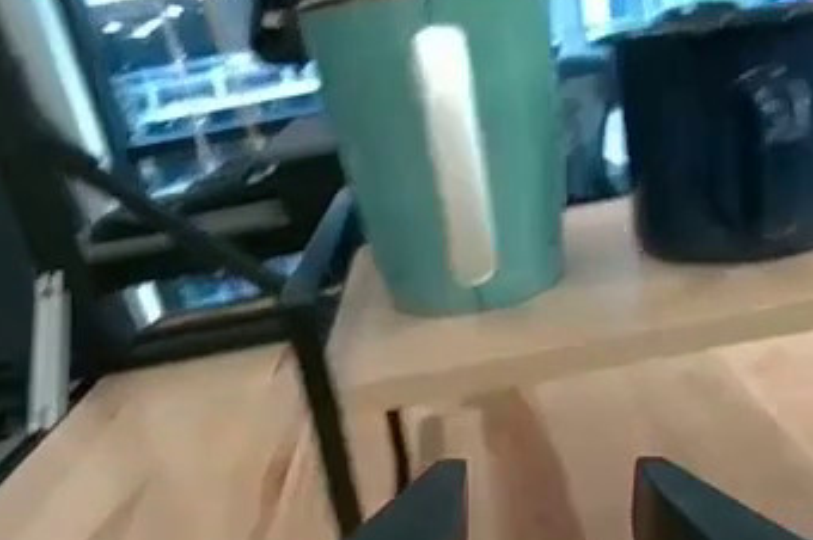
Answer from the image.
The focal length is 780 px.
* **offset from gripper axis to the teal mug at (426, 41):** Left by 3 cm, up by 6 cm
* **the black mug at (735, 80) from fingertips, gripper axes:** Right by 7 cm, up by 5 cm, forward by 19 cm
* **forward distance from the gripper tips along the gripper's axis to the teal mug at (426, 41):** 17 cm
